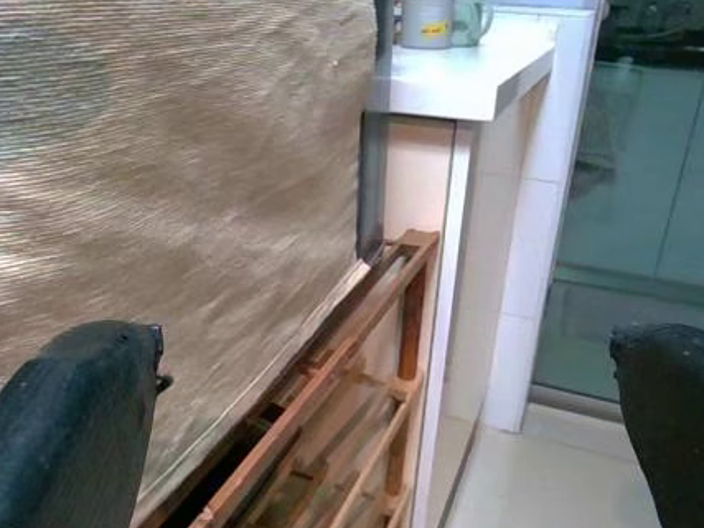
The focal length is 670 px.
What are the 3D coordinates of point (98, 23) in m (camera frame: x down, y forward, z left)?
(-0.085, 0.232, 0.090)

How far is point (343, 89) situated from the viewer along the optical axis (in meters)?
0.44

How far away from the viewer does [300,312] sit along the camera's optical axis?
1.449 ft

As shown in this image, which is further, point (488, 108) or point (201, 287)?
point (488, 108)

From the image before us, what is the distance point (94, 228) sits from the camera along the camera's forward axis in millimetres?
249

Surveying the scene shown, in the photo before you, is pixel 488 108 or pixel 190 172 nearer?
pixel 190 172

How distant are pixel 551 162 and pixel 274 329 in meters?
0.76

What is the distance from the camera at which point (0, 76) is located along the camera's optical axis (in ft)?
0.69

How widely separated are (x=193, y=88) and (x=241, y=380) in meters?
0.17

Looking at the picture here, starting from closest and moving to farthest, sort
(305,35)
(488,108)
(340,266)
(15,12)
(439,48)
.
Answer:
(15,12) → (305,35) → (340,266) → (488,108) → (439,48)

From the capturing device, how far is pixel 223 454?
1.266 feet

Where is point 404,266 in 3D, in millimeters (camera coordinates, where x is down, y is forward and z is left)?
(1, 639, -49)

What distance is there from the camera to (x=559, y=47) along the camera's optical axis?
0.99 metres

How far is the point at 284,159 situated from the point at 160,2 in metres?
0.13

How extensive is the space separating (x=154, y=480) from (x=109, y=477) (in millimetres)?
251

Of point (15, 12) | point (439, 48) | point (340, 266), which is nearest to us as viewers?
point (15, 12)

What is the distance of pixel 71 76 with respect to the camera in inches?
8.94

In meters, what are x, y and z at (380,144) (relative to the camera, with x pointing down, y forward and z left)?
(-0.102, 0.565, -0.022)

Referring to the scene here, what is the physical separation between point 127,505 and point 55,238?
17.3 cm

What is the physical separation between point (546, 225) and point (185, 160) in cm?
87.9

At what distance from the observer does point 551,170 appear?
104.8 centimetres

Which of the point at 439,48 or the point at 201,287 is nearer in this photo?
the point at 201,287

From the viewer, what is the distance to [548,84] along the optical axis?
1007 mm
